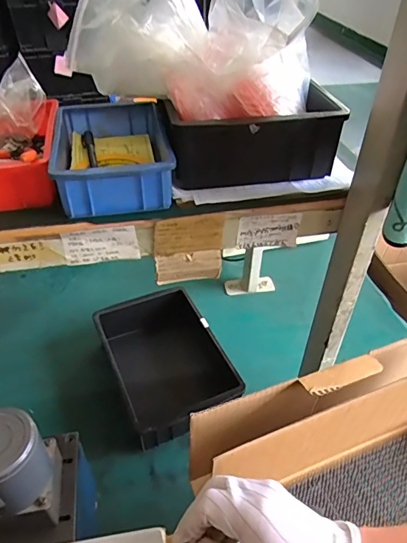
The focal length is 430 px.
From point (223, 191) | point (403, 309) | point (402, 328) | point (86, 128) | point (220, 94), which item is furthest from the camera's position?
point (403, 309)

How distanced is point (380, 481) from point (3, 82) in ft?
2.25

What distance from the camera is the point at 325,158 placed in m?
0.52

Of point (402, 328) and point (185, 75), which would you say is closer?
point (185, 75)

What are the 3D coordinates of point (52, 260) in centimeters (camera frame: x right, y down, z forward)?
(-17.5, -1.3, 50.3)

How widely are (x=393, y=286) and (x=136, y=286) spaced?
31.29 inches

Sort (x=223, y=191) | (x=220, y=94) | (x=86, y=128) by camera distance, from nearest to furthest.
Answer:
1. (x=220, y=94)
2. (x=223, y=191)
3. (x=86, y=128)

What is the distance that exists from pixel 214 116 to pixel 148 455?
22.29 inches

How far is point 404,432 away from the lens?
1.832 ft

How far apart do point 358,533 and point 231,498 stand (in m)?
0.10

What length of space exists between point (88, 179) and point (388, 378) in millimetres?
381

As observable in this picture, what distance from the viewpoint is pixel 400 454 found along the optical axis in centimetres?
53.8

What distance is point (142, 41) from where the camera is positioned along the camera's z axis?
0.45 m

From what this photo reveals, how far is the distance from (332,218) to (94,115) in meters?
0.35

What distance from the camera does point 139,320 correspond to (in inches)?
35.18

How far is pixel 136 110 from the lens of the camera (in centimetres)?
60.2

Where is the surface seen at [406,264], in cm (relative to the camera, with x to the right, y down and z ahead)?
(83.5, -2.9, 177.9)

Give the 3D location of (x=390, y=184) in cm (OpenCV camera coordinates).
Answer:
(20.2, -9.4, 46.8)

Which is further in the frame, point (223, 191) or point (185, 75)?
point (223, 191)

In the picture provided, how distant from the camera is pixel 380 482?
51.3 cm

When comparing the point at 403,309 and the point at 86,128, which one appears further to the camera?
the point at 403,309

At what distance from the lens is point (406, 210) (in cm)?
43.7

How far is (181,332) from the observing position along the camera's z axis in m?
0.90
